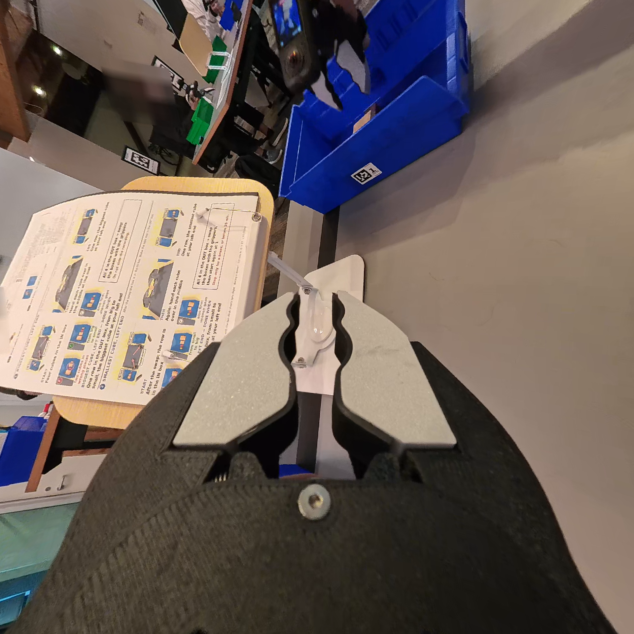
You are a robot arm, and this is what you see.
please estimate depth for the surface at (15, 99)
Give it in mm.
4512 millimeters

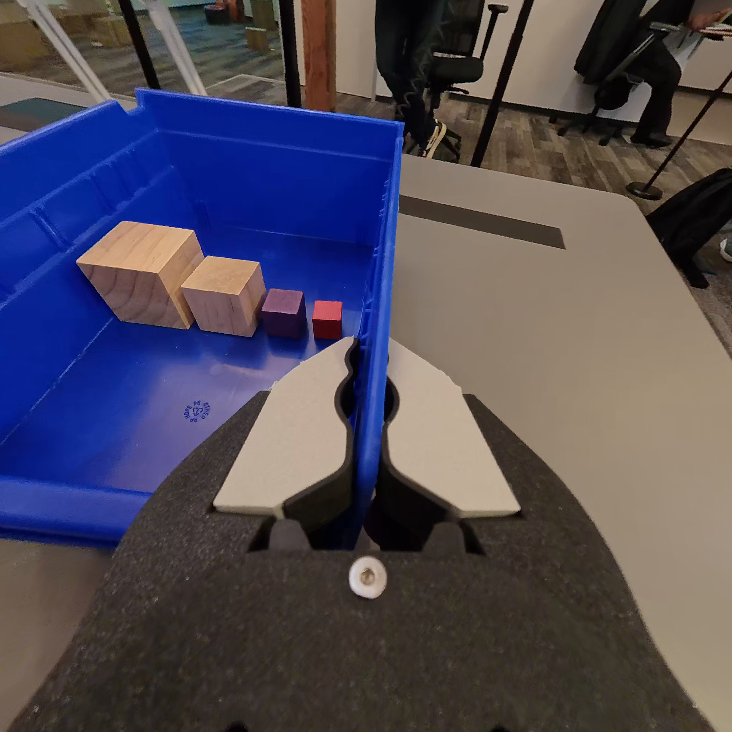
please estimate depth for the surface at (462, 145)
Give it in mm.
2644 millimeters

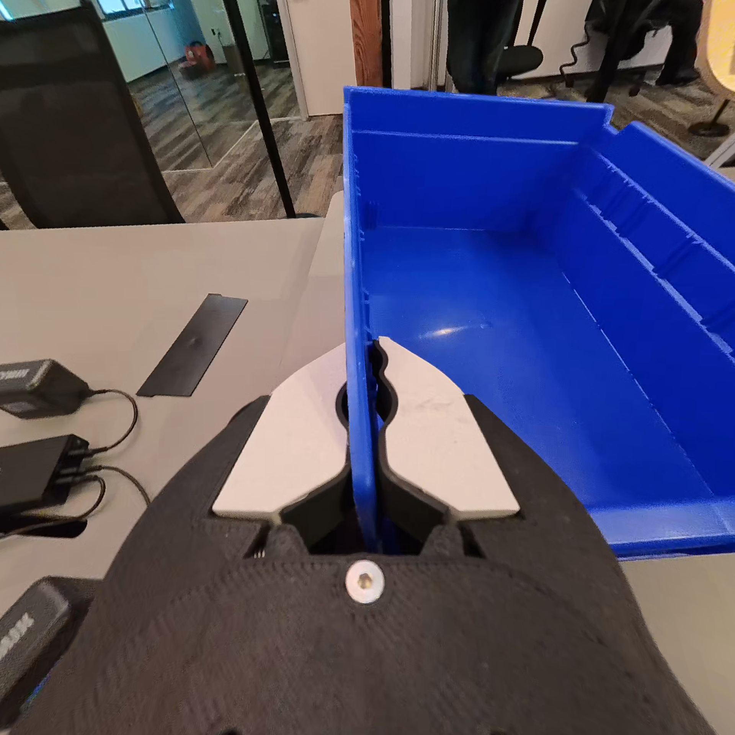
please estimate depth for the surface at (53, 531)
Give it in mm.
305 millimeters

